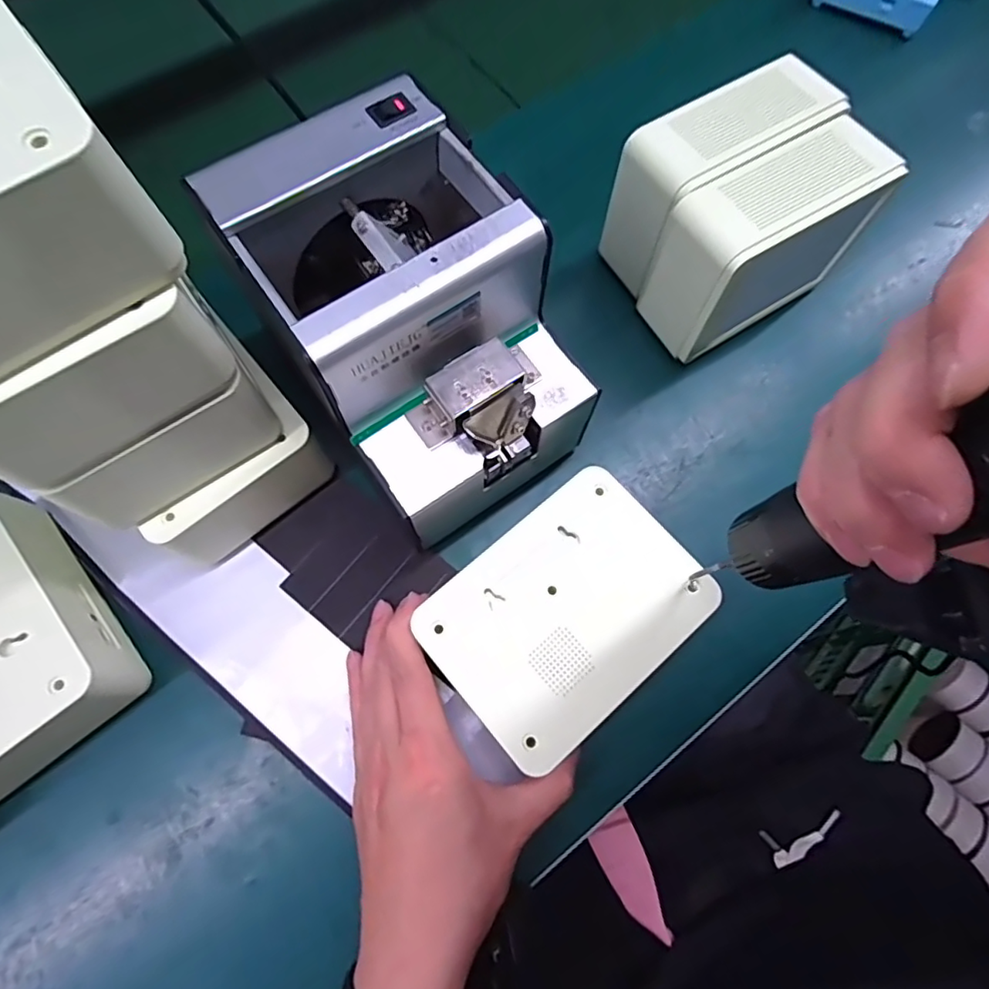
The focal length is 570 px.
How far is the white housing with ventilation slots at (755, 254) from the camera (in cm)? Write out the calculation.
Edge pixels: (639, 314), (901, 156)
Physical size: about 20.0 cm
Apparent size = sqrt((901 - 639)^2 + (314 - 156)^2) = 306 px
Depth = focal length * physical size / apparent size = 570 * 20.0 / 306 = 37.3 cm
